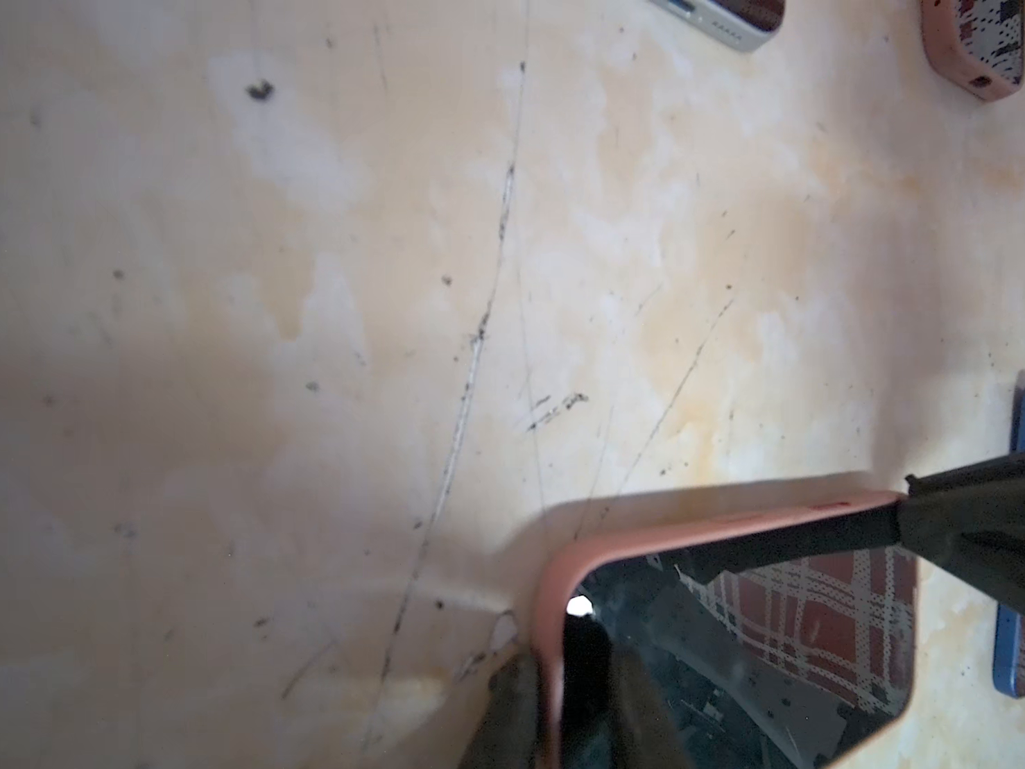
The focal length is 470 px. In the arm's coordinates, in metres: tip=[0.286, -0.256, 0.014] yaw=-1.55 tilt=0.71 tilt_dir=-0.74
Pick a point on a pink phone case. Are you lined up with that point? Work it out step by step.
Pink phone case: pixel (611, 547)
Going straight down, the gripper lands at: (568, 683)
Error right in the picture ≈ 0.012 m
Error up in the picture ≈ 0.024 m
Picture right, in the arm's axes = (cos(yaw), sin(yaw)) = (cos(-1.55), sin(-1.55)) = (0.021, -1.000)
Picture up, in the arm's axes = (-sin(yaw), cos(yaw)) = (1.000, 0.021)
Move = error right × picture right + error up × picture up = 0.012 × (0.021, -1.000) + 0.024 × (1.000, 0.021) = (0.024, -0.011) m
Goal = tip + move = (0.286, -0.256) + (0.024, -0.011) = (0.310, -0.267) m
Distance to move = √(0.024² + (-0.011)²) = 0.026 m
Lined up (within 0.02 m)? 0.026 ≥ 0.02, so no
